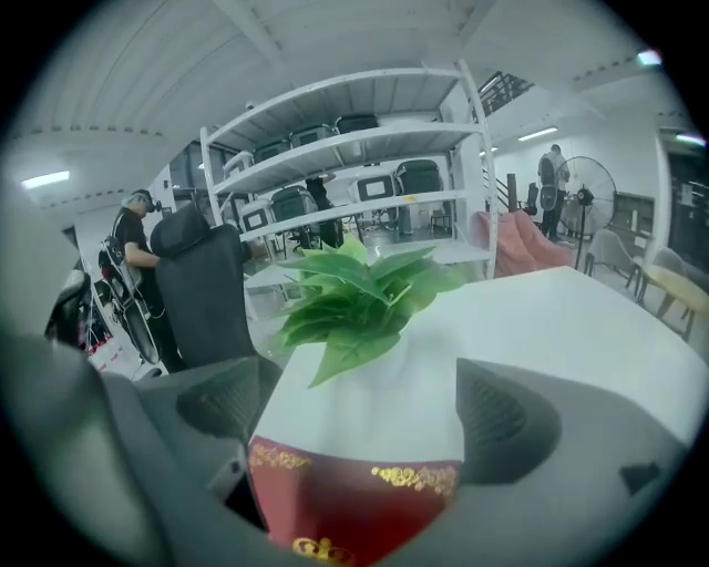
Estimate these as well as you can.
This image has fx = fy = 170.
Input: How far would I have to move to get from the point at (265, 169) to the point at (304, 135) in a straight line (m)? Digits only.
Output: 0.342
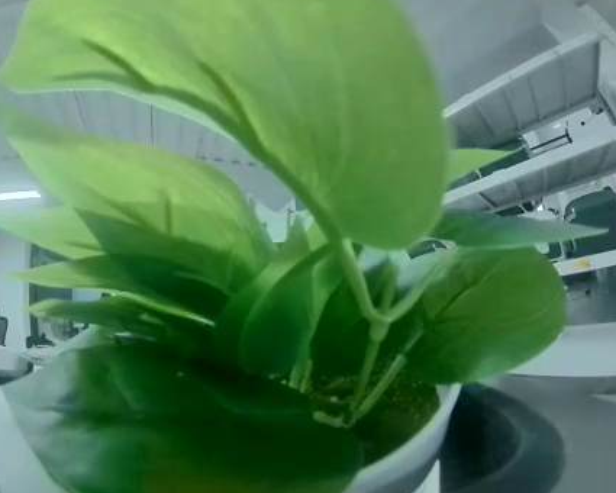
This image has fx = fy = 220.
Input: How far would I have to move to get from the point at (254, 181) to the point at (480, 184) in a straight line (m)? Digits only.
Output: 2.890
